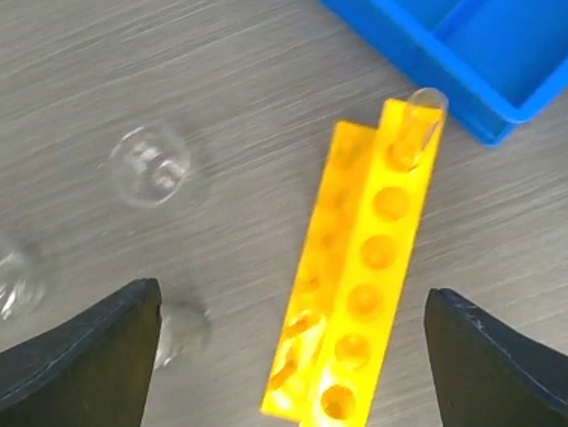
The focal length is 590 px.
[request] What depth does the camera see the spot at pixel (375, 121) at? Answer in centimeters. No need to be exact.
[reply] 47 cm
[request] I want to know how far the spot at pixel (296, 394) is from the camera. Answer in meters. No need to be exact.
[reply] 0.43 m
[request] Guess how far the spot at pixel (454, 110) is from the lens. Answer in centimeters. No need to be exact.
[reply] 45 cm
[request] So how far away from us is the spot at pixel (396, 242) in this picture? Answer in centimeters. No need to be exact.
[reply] 37 cm
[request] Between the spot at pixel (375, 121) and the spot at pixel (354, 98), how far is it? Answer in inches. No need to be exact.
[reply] 1 in
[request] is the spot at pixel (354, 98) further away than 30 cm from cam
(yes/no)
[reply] yes
